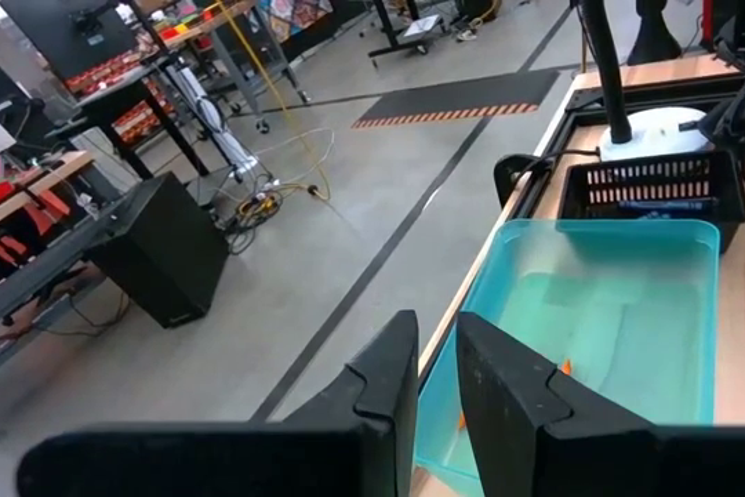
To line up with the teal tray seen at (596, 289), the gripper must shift right.
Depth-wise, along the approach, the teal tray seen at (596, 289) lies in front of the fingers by 298 millimeters.
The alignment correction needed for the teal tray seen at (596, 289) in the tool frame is 182 millimeters right and 125 millimeters down.
